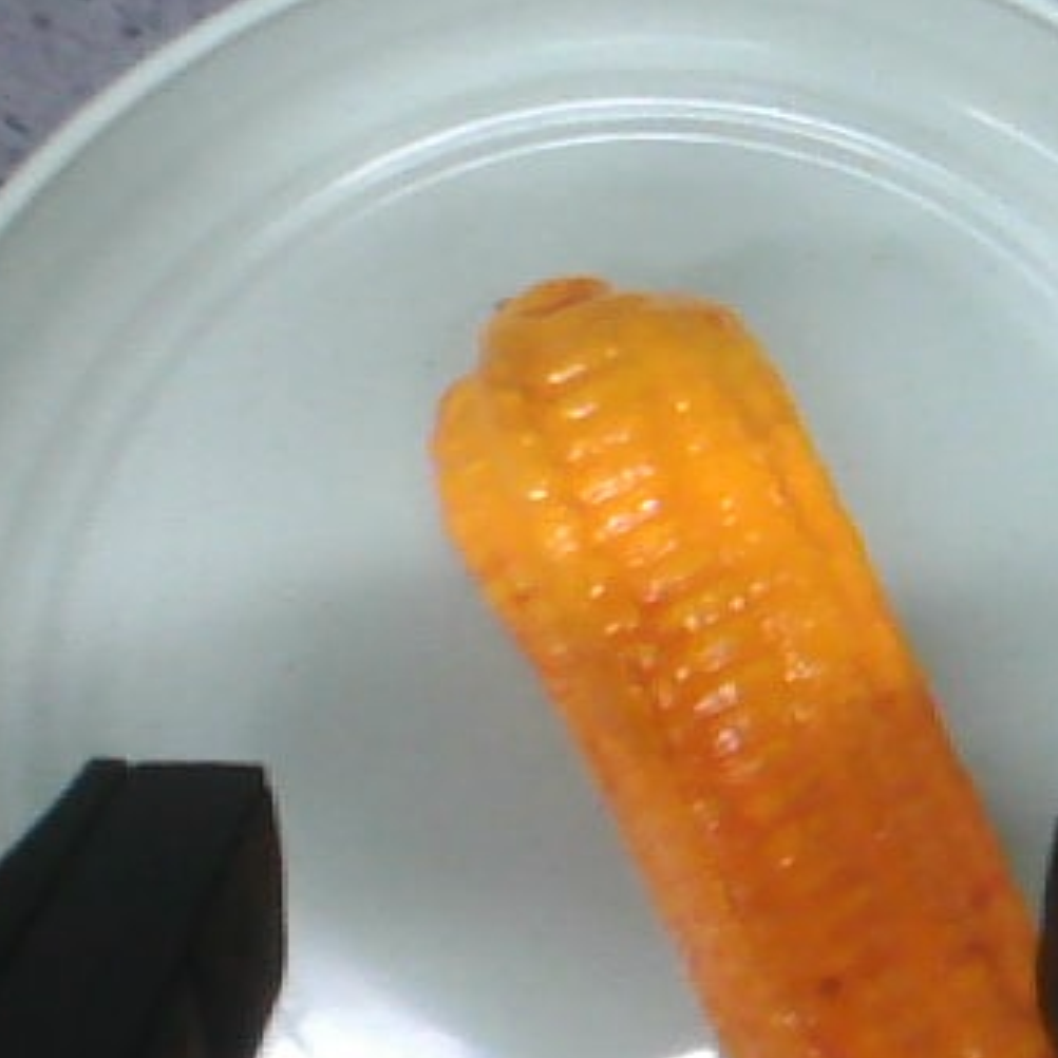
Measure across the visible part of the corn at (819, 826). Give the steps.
Physical span ≈ 3.6 cm
Endpoints: (659, 907), (954, 760)
Apparent span = √((954 - 659)² + (907 - 760)²) = 330 px
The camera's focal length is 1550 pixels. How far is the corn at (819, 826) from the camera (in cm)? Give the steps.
Depth = focal length · physical span / apparent span = 1550 · 3.6 / 330 = 16.9 cm
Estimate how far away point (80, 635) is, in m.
0.199
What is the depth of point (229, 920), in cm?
9.7
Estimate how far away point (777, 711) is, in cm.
16.2
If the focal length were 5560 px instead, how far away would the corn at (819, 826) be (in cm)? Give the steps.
Depth = focal length · physical span / apparent span = 5560 · 3.6 / 330 = 60.7 cm
